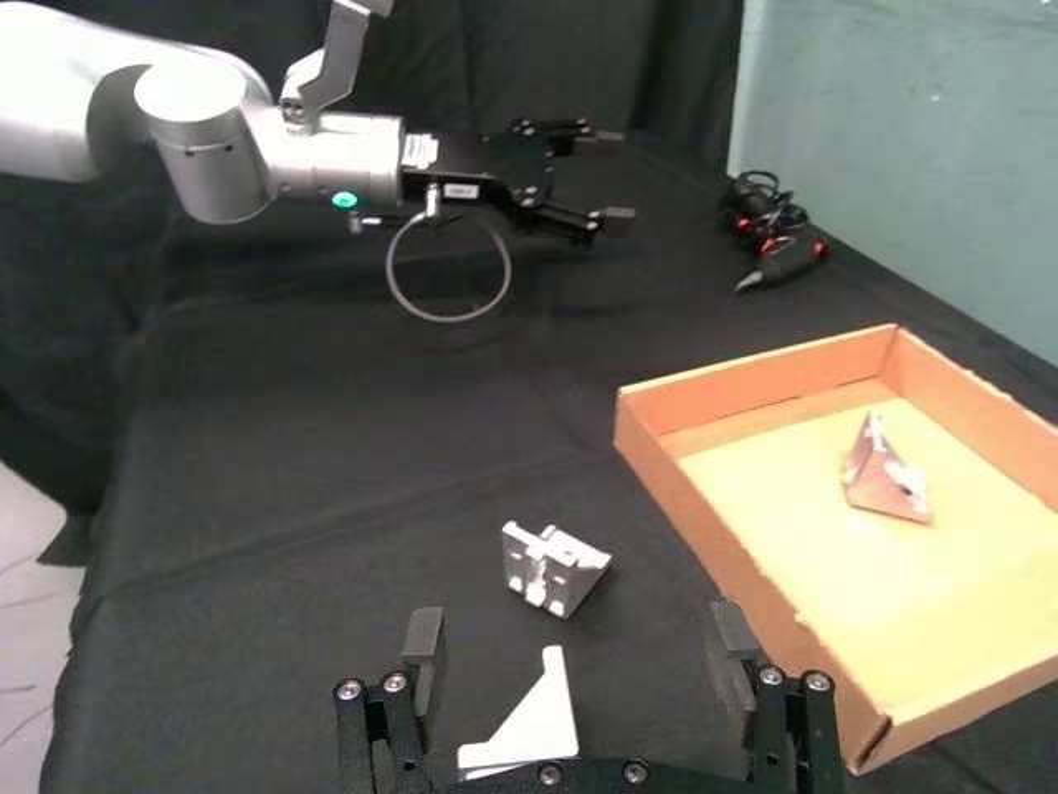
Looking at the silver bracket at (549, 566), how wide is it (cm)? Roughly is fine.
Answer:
around 4 centimeters
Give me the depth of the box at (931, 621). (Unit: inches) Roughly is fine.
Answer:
around 11 inches
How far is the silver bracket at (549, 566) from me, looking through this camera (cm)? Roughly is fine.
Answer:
around 27 centimeters
